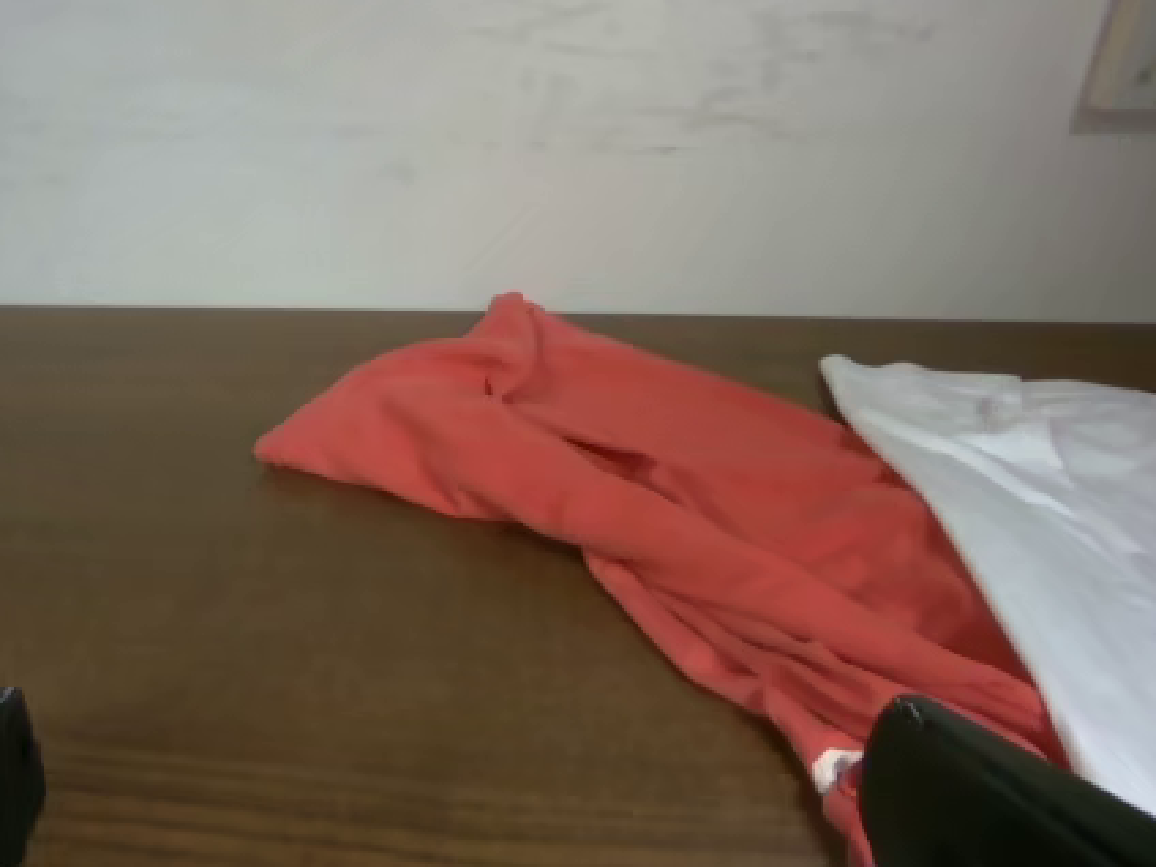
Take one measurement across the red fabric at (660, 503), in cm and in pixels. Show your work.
Physical span: about 36.5 cm
Edges: (391, 352), (1049, 722)
Span in pixels = sqrt((1049 - 391)^2 + (722 - 352)^2) = 755 px
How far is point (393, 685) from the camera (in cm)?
32.7
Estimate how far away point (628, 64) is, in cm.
54.7
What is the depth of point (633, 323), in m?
0.610
